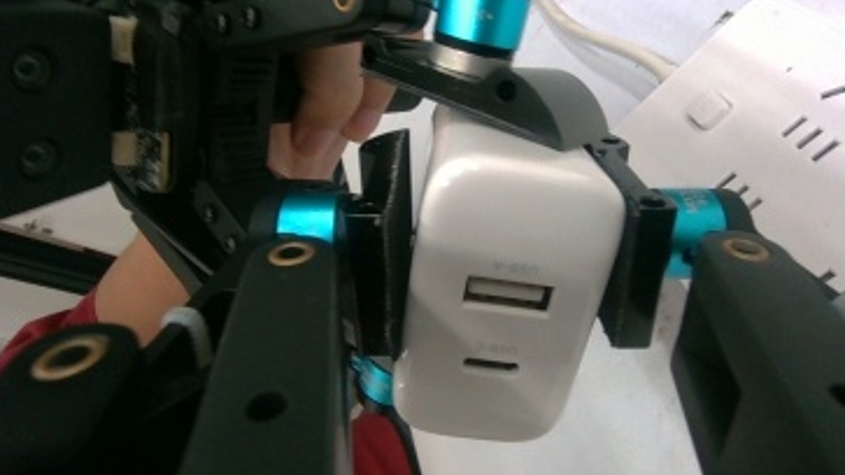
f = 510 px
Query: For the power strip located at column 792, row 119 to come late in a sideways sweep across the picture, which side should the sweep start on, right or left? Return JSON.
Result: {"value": "left"}
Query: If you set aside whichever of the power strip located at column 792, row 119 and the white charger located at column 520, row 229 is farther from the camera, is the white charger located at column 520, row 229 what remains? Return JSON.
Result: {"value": "yes"}
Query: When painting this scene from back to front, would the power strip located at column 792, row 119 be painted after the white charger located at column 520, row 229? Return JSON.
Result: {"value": "no"}
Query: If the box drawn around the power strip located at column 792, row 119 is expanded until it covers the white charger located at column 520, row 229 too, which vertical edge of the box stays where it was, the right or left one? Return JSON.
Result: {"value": "right"}
